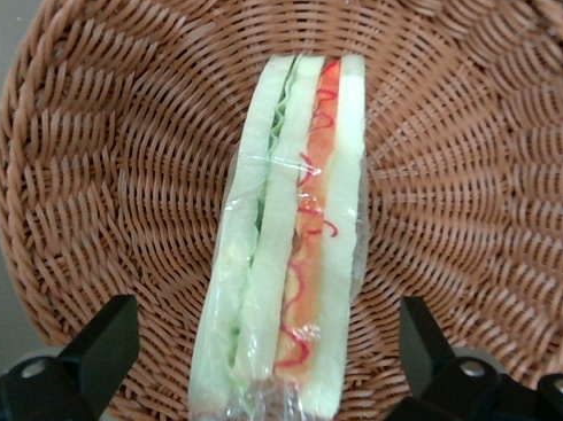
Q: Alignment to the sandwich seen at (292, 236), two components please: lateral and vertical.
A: 0.7 centimeters right; 2.5 centimeters up
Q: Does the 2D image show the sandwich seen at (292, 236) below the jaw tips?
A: no
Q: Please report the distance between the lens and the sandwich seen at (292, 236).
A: about 16.1 centimeters
